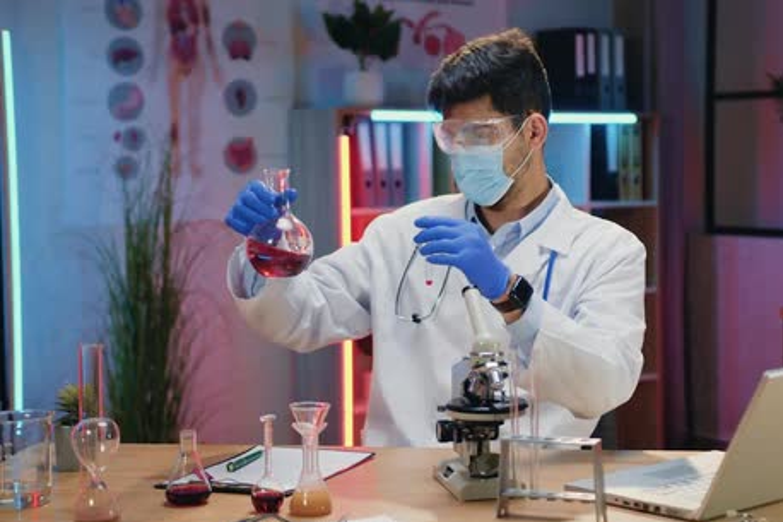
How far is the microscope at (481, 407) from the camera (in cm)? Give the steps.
Edges: (476, 290), (439, 483)
True span ~ 30.9 cm
Apparent span = sqrt((476 - 439)**2 + (483 - 290)**2) = 197 px
Focal length ~ 1320 px
Distance = focal length * true span / apparent span = 1320 * 30.9 / 197 = 207.0 cm
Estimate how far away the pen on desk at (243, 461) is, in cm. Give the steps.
Edges: (223, 466), (264, 451)
True span ~ 7.6 cm
Apparent span = sqrt((264 - 223)**2 + (466 - 451)**2) = 44 px
Distance = focal length * true span / apparent span = 1320 * 7.6 / 44 = 228.0 cm
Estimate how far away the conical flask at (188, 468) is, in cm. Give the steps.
Edges: (188, 429), (188, 506)
True span ~ 12.1 cm
Apparent span = 506 - 429 = 77 px
Distance = focal length * true span / apparent span = 1320 * 12.1 / 77 = 207.4 cm
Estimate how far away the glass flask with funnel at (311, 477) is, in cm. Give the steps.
Edges: (310, 401), (310, 518)
True span ~ 17.8 cm
Apparent span = 518 - 401 = 117 px
Distance = focal length * true span / apparent span = 1320 * 17.8 / 117 = 200.8 cm
